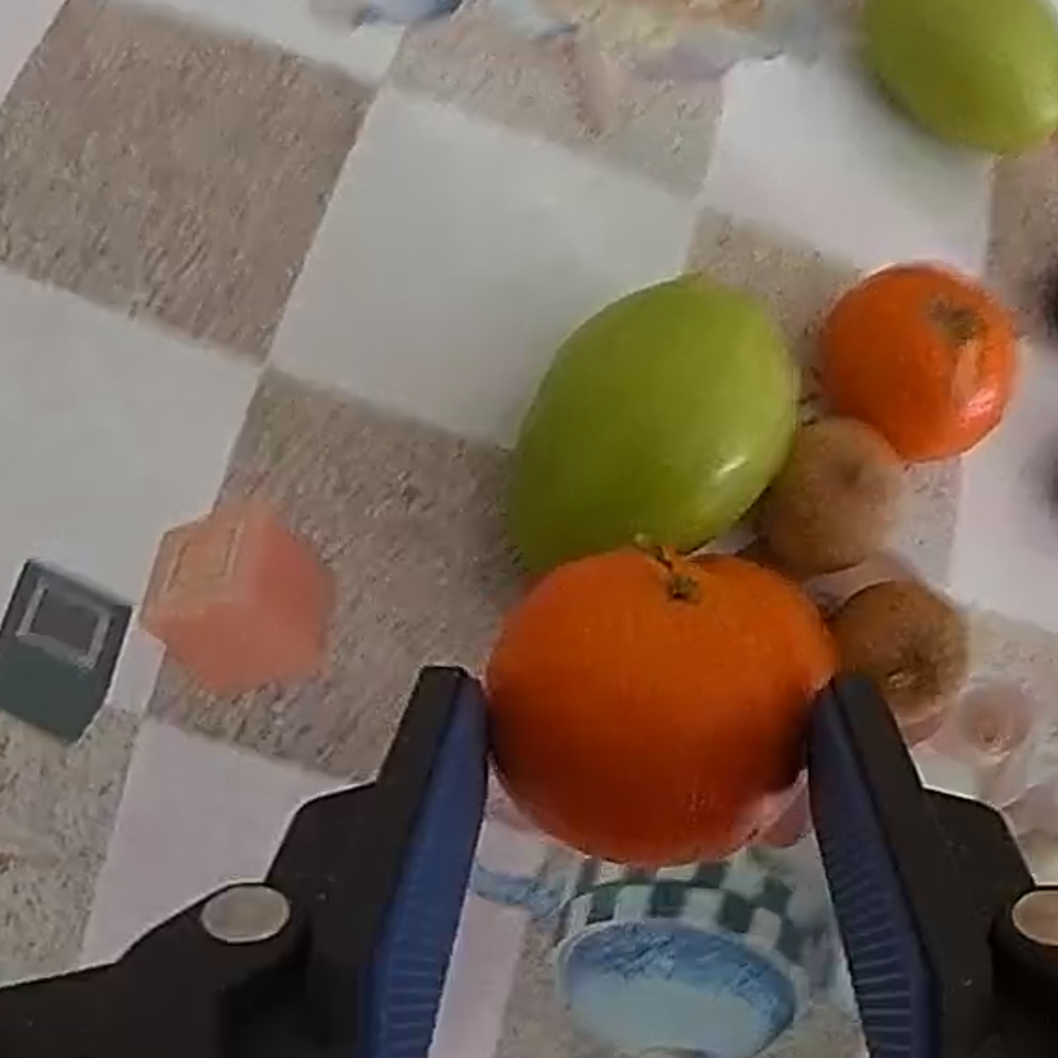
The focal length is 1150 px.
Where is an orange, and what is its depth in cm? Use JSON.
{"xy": [651, 686], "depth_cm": 11.4}
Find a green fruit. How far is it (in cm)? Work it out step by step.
Pixel: (662, 418)
Edges: (519, 438), (798, 393)
Apparent size = sqrt((798 - 519)^2 + (438 - 393)^2) = 283 px
Actual size: about 4.4 cm
Depth = focal length * actual size / apparent size = 1150 * 4.4 / 283 = 17.9 cm
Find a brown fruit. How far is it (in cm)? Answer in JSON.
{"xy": [898, 636], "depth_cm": 18.3}
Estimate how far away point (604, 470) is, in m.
0.169
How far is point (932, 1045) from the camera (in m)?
0.069
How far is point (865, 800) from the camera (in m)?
0.095
